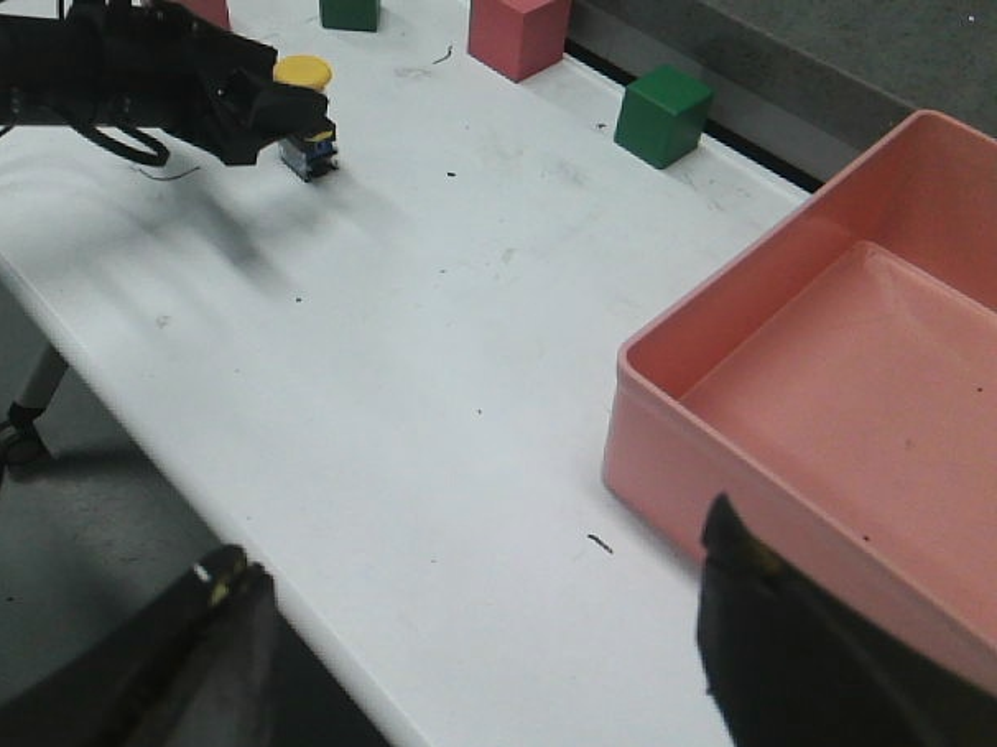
Measured along the approach axis, the fingertips are short of the pink bin at <820, 385> by 36.2 cm.
